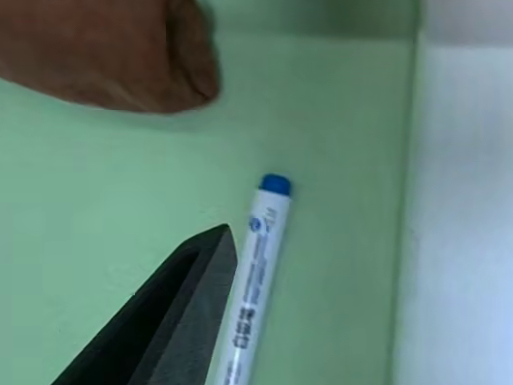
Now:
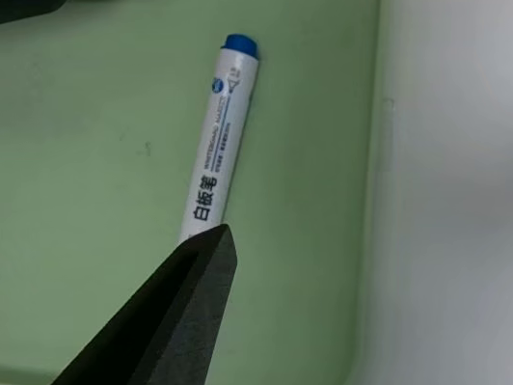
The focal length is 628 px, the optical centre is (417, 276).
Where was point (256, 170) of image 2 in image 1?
[290, 296]
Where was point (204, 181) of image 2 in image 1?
[243, 313]
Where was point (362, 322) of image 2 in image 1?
out of view
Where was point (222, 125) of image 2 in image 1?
[259, 262]
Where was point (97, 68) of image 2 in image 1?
[138, 195]
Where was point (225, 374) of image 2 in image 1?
out of view
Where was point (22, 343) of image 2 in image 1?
out of view
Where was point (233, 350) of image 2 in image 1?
out of view
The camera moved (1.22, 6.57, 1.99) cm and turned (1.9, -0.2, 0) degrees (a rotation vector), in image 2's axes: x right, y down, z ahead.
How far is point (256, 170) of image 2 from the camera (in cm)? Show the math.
Same point in image 1: (290, 296)
Lens distortion: small
Corrected for the turn = (290, 296) rotated by (-1.9, 0.2, 0) degrees = (292, 317)
Disparity in y = 317 - 170 = 147 px
Pixels from centre = 317 - 276 = 41 px
Depth = (focal length × move down - pixels from centre × move ahead) / disparity = (628 × 6.57 - 41 × 1.99) / 147 = (4125.96 - 81.59) / 147 = 4044.37 / 147 = 27.5 cm
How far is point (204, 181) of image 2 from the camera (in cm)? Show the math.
Same point in image 1: (243, 313)
Lens distortion: small
Corrected for the turn = (243, 313) rotated by (-1.9, 0.2, 0) degrees = (245, 334)
Disparity in y = 334 - 181 = 153 px
Pixels from centre = 334 - 276 = 58 px
Depth = (focal length × move down - pixels from centre × move ahead) / disparity = (628 × 6.57 - 58 × 1.99) / 153 = (4125.96 - 115.42) / 153 = 4010.54 / 153 = 26.2 cm
